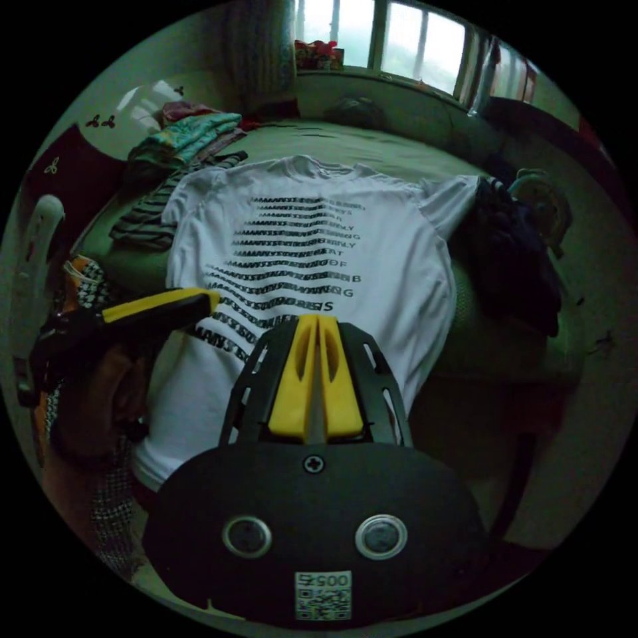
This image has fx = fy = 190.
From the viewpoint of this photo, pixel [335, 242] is 27.4 cm away.
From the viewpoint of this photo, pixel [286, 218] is 30.1 cm away.
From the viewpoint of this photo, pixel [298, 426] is 6.0 cm away.
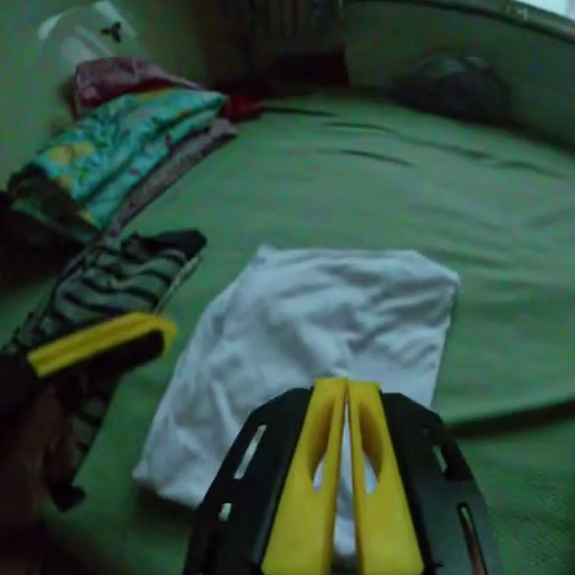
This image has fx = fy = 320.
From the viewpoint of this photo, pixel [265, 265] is 41.8 cm away.
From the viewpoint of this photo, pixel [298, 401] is 9.8 cm away.
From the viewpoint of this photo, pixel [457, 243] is 44.7 cm away.
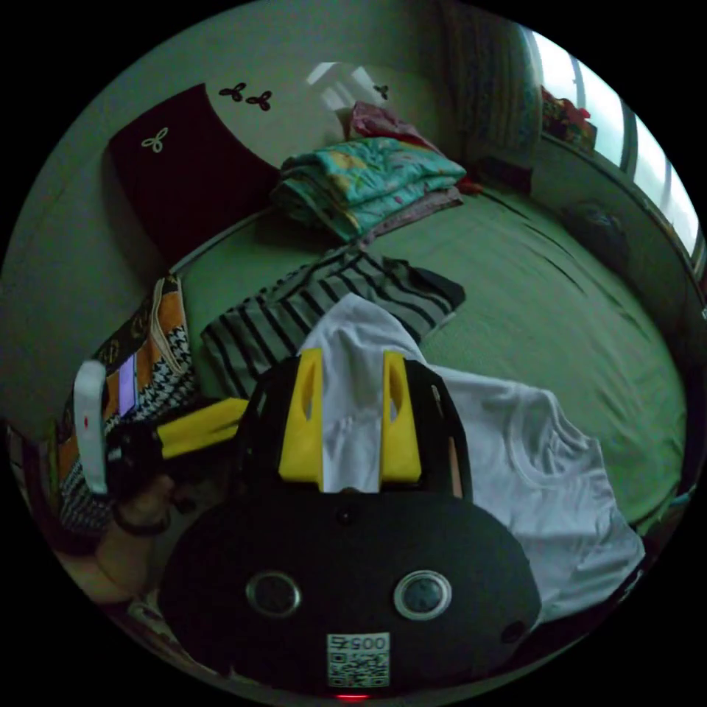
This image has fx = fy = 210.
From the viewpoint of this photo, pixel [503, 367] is 26.1 cm away.
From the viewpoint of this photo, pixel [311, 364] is 10.0 cm away.
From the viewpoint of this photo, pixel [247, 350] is 29.2 cm away.
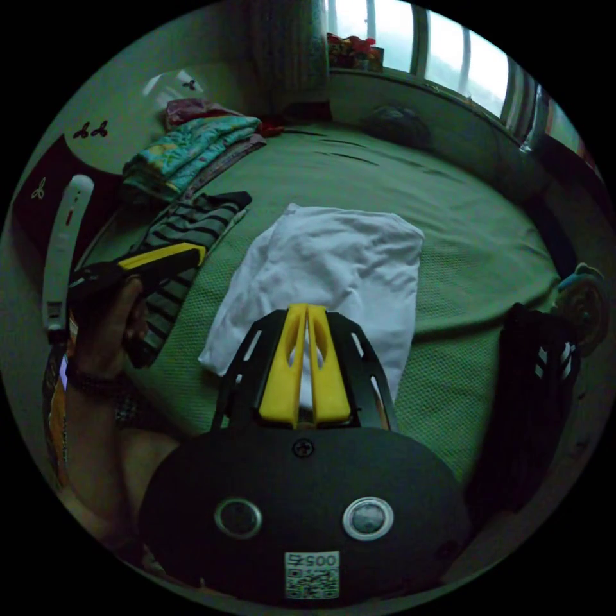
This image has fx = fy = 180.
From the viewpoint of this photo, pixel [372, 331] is 23.4 cm away.
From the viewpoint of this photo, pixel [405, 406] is 20.6 cm away.
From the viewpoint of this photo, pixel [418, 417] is 20.1 cm away.
